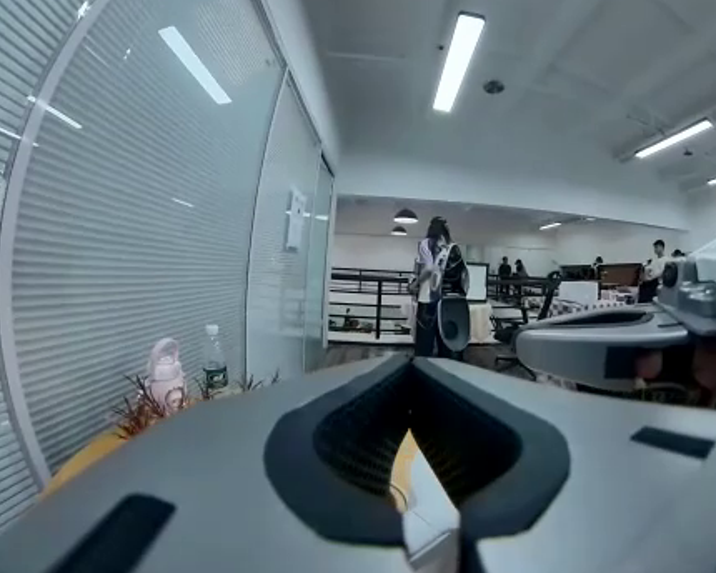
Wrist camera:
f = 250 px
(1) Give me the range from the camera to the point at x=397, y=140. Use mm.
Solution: 3034 millimeters
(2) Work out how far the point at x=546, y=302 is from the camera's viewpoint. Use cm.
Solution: 207.1 centimeters
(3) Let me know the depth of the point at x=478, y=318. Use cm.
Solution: 232.8 centimeters
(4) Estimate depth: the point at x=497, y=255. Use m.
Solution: 4.347 meters
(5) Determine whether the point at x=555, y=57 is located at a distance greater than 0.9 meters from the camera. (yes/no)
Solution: Yes
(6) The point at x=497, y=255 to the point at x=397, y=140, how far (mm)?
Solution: 2932 millimeters
